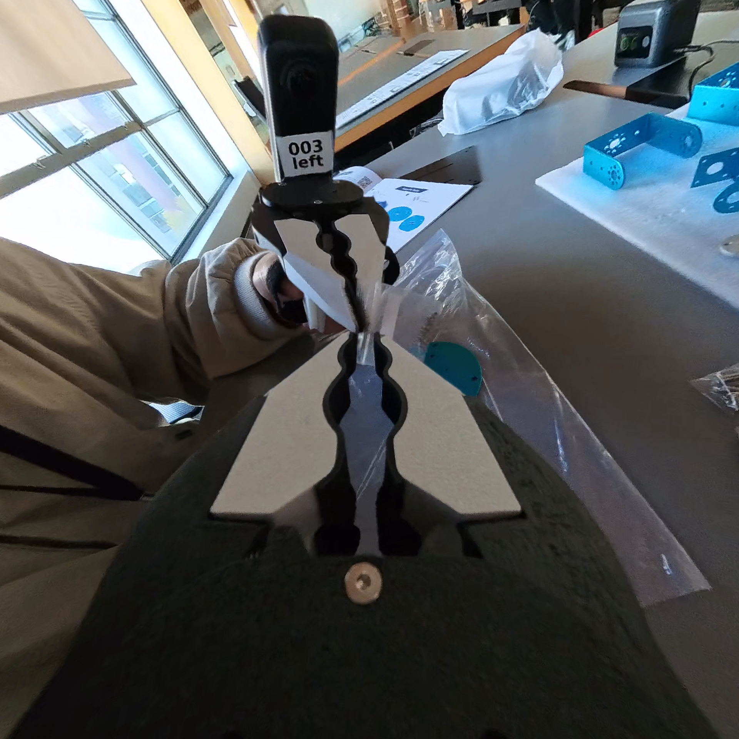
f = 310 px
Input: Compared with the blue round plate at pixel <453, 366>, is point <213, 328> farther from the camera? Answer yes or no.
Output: yes
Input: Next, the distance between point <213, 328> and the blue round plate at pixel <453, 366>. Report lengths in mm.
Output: roughly 281 mm
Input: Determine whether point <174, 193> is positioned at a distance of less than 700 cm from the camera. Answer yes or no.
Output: yes
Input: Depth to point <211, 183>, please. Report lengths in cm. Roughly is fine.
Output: roughly 385 cm
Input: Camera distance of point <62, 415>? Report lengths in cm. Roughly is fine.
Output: roughly 28 cm
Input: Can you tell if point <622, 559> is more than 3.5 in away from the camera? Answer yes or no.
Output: yes
